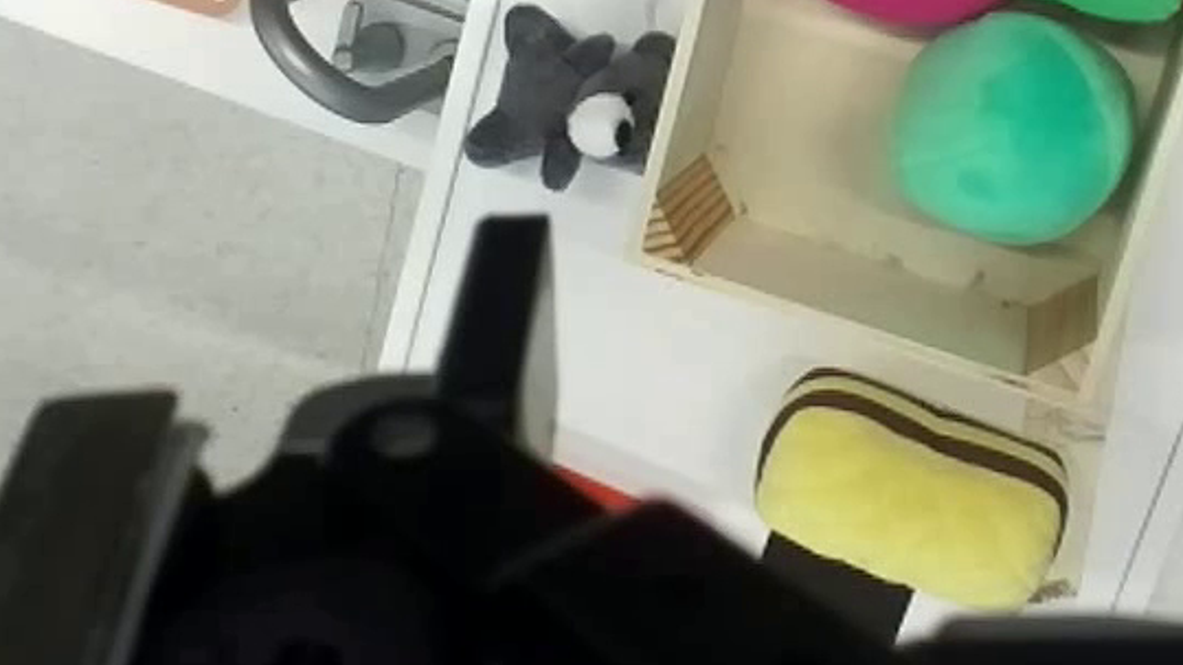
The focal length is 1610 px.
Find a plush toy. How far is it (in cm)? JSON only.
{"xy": [916, 505], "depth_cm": 45.4}
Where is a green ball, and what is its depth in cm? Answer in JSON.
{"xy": [1015, 128], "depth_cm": 41.2}
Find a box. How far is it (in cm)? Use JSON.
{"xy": [800, 124], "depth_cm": 49.3}
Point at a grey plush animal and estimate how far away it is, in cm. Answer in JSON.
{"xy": [567, 95], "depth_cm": 48.4}
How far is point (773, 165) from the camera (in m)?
0.497
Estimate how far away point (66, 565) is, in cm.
9.9
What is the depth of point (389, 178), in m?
1.477
